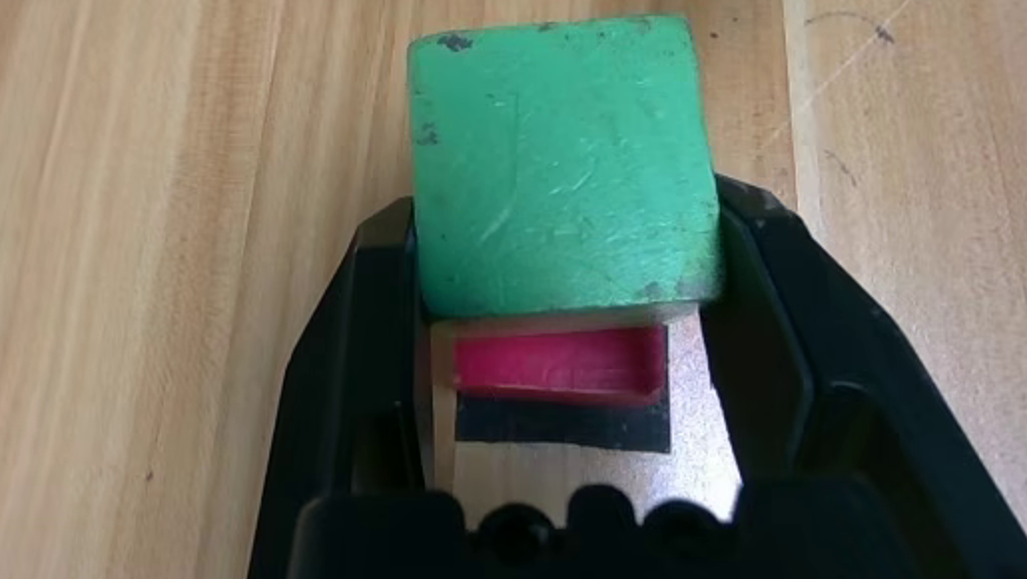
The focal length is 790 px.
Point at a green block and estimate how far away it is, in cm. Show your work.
Position in the image: (565, 198)
Edge pixels: (415, 183), (709, 164)
Apparent size = √((709 − 415)² + (183 − 164)²) = 295 px
Actual size ≈ 4.1 cm
Depth = focal length × actual size ÷ apparent size = 790 × 4.1 ÷ 295 = 11.0 cm
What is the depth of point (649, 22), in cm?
11.6
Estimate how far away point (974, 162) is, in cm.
19.3
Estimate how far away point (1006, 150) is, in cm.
19.3
